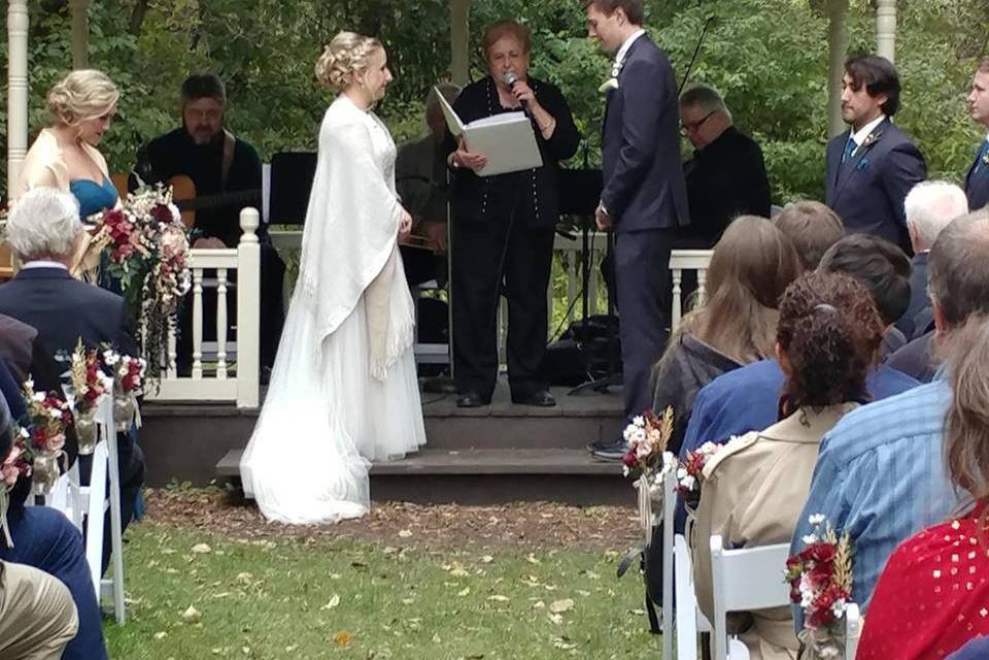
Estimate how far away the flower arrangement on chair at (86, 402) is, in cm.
750.2
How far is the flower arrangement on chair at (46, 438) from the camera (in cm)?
648.5
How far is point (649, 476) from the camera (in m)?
6.348
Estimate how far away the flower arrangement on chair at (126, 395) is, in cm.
822.9
